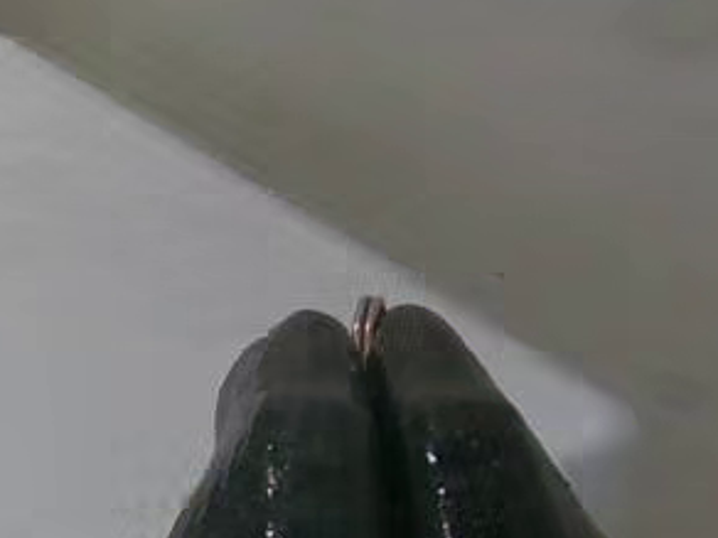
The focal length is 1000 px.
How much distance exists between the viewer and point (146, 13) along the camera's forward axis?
93.4cm

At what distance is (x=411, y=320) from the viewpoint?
0.094 m

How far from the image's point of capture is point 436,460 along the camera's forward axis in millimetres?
70

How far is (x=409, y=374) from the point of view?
0.082 meters

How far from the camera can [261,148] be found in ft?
2.644

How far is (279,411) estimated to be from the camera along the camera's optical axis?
72 millimetres

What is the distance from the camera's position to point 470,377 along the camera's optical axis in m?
0.082

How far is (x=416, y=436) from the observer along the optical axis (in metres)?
0.072

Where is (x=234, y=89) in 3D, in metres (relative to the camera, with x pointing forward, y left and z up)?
(0.820, 0.104, 0.147)

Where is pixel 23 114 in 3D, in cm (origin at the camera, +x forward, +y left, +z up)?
(72.4, 24.9, 11.4)

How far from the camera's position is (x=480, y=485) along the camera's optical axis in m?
0.068
